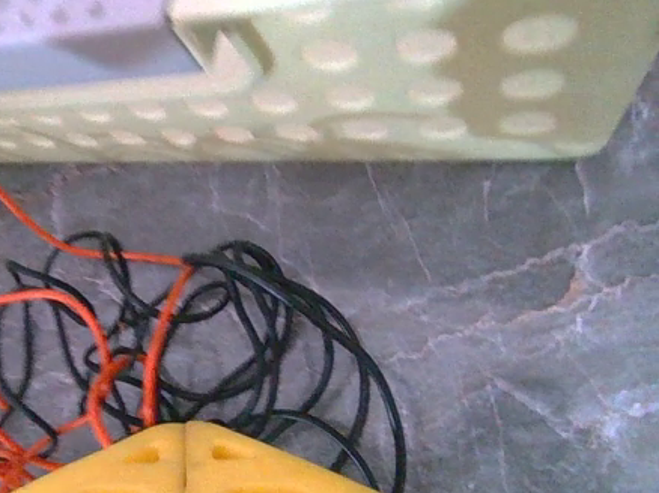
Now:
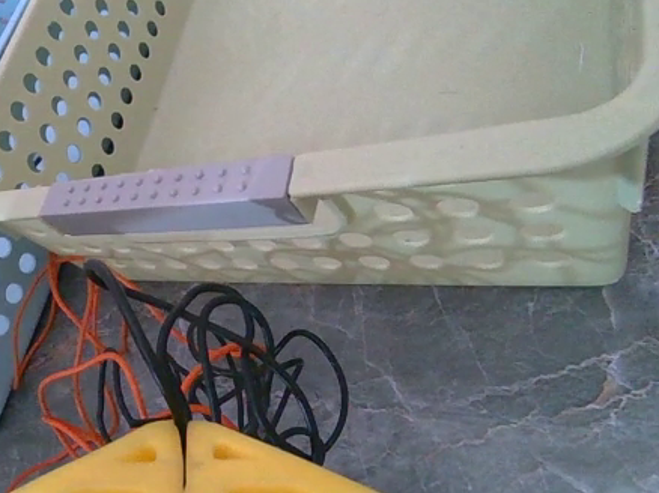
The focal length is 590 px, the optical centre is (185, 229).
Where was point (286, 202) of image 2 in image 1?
[168, 35]
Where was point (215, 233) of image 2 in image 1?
[79, 93]
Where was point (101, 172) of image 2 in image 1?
out of view
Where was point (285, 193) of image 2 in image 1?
[163, 19]
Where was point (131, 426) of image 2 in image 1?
out of view
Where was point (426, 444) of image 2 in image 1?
[353, 359]
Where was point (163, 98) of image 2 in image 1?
out of view
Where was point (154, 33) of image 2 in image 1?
out of view
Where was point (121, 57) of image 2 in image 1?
out of view
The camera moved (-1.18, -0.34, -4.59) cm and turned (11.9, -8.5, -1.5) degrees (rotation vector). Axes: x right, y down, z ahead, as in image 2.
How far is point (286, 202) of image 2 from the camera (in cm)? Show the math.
Match in image 1: (168, 35)
Lens distortion: small
Corrected for the turn = (168, 35) rotated by (-11.9, 8.5, 1.5) degrees = (258, 164)
Shift in y = 164 - 202 = -38 px
Pixels from centre = 164 - 229 = -65 px
Depth = (focal length * move down - pixels from centre * move ahead) / shift = (590 * (-0.34) - (-65) * (-4.59)) / (-38) = (-200.6 - 298.35) / (-38) = -498.95 / (-38) = 13.1 cm
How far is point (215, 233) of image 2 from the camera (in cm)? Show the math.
Match in image 1: (79, 93)
Lens distortion: small
Corrected for the turn = (79, 93) rotated by (-11.9, 8.5, 1.5) degrees = (171, 218)
Shift in x = 171 - 215 = -44 px
Pixels from centre = 171 - 185 = -14 px
Depth = (focal length * move right - pixels from centre * move ahead) / shift = (590 * (-1.18) - (-14) * (-4.59)) / (-44) = (-696.2 - 64.26) / (-44) = -760.46 / (-44) = 17.3 cm
